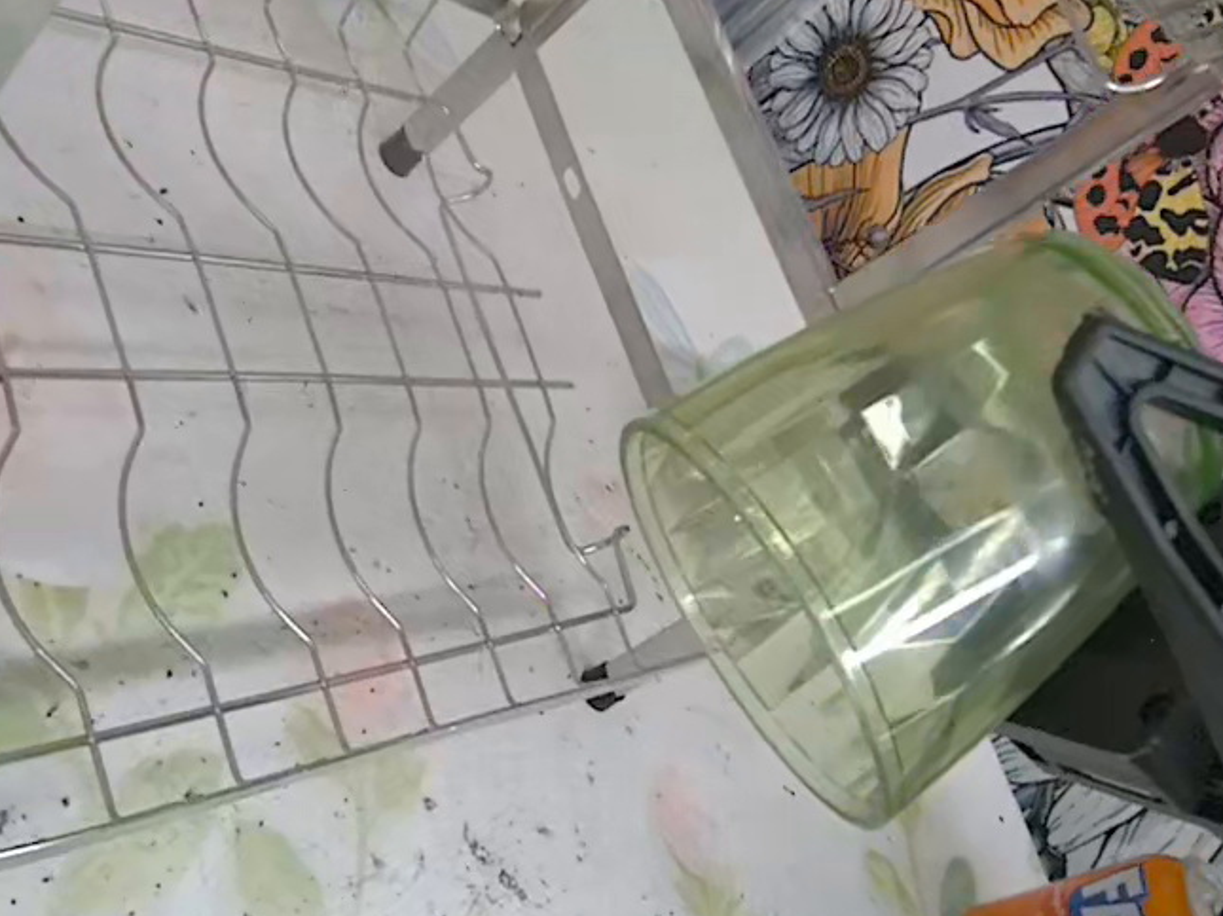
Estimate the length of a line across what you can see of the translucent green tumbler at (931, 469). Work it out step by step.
Actual size ≈ 7.6 cm
Edge pixels: (831, 316), (1059, 666)
Size in pixels = √((1059 - 831)² + (666 - 316)²) = 418 px
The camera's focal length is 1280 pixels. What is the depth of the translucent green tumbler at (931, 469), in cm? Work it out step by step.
Depth = focal length · actual size / size in pixels = 1280 · 7.6 / 418 = 23.3 cm
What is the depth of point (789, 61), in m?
0.921
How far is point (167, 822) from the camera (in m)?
0.342
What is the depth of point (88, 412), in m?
0.378
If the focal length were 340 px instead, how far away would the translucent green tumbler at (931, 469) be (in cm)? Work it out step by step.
Depth = focal length · actual size / size in pixels = 340 · 7.6 / 418 = 6.2 cm
